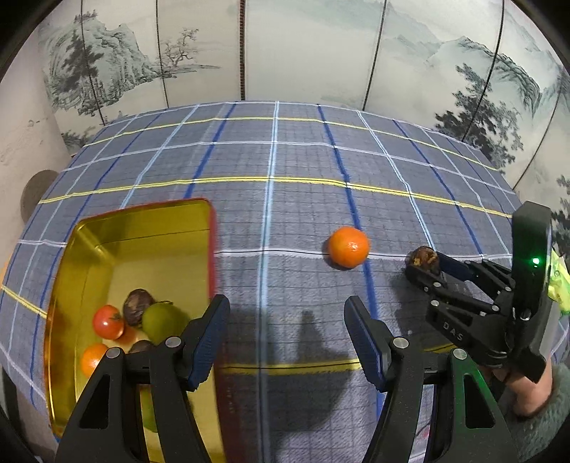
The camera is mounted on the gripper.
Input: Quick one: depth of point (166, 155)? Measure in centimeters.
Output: 31 centimeters
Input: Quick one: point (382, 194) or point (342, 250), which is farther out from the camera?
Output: point (382, 194)
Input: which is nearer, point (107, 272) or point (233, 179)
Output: point (107, 272)
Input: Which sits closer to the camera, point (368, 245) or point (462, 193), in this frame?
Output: point (368, 245)
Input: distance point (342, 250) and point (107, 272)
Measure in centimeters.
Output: 25 centimeters
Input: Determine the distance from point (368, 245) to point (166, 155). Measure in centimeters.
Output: 34 centimeters
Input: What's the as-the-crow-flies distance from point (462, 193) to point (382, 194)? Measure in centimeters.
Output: 21 centimeters
